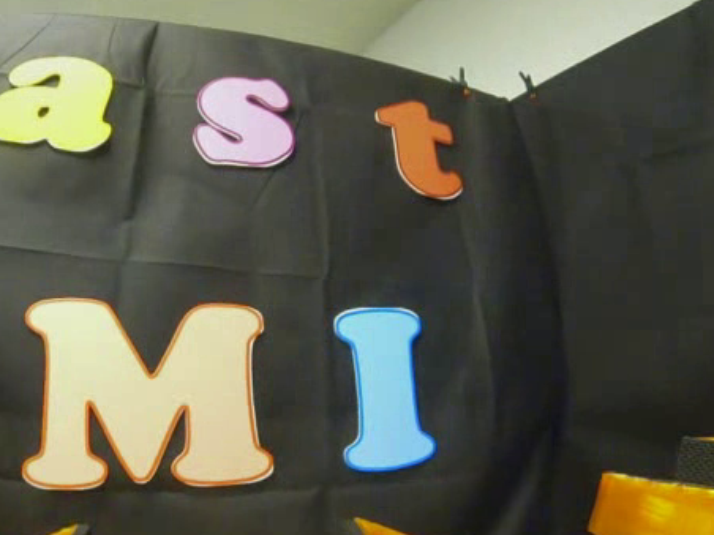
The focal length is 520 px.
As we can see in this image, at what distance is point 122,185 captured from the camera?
27.86 inches

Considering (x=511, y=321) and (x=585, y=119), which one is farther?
(x=585, y=119)

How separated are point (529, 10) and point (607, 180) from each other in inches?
29.61

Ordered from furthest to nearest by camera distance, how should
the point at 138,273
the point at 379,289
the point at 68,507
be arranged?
the point at 379,289
the point at 138,273
the point at 68,507

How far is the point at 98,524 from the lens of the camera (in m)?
0.518

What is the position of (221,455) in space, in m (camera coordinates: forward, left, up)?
(0.623, 0.173, -0.291)

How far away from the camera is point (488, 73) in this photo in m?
1.540

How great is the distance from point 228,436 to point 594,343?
67.2 centimetres

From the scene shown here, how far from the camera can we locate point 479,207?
0.968m

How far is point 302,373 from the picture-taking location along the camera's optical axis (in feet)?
2.346

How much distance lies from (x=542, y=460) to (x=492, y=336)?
26.7cm

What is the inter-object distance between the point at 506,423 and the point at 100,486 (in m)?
0.640

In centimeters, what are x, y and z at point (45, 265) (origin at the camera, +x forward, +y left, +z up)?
(60.5, 43.0, 0.8)

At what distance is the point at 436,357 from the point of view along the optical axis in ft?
2.673

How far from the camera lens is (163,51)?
0.841m

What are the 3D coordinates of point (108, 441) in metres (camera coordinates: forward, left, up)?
(0.563, 0.315, -0.260)

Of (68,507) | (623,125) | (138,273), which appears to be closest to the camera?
(68,507)

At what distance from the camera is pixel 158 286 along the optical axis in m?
0.676

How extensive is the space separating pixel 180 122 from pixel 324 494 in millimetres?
720

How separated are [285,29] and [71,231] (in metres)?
1.846

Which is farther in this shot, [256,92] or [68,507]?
[256,92]

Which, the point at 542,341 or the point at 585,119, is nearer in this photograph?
the point at 542,341

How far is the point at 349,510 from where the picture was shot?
2.197 feet
